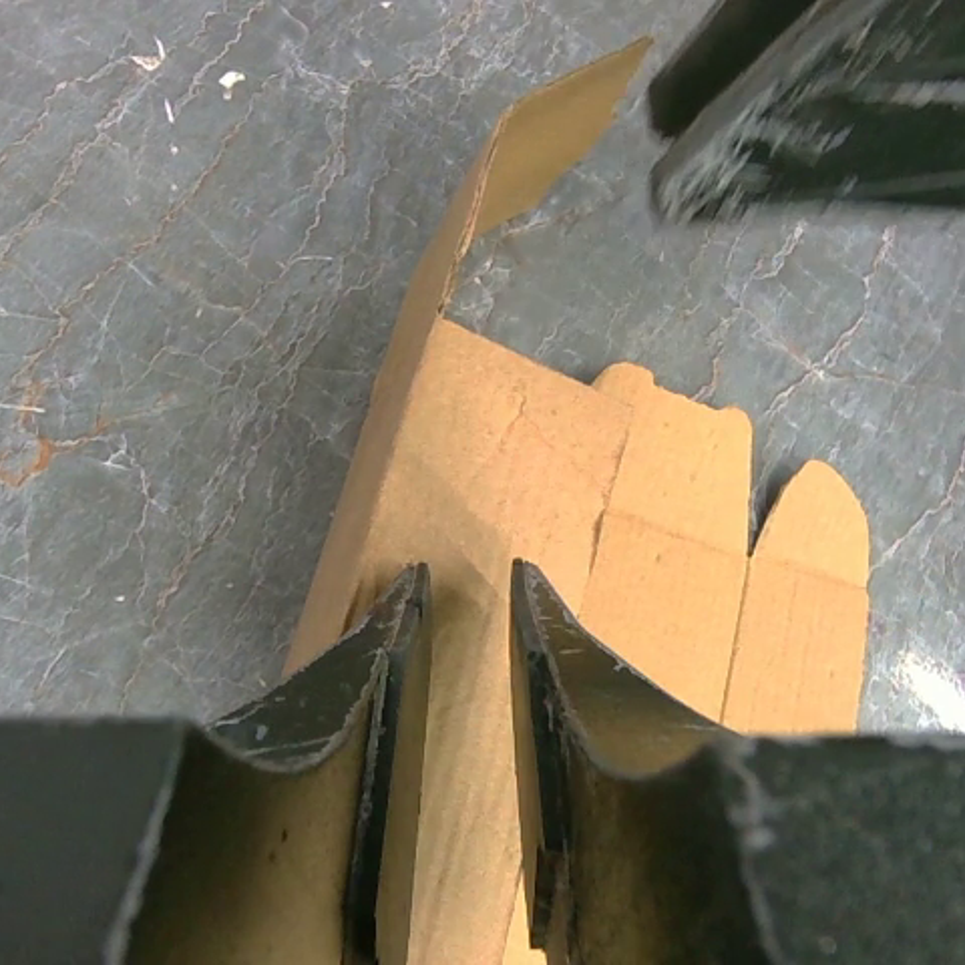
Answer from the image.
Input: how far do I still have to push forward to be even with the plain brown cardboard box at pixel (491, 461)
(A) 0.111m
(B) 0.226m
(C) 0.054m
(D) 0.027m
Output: (D)
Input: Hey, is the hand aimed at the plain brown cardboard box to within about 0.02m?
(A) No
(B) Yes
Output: (B)
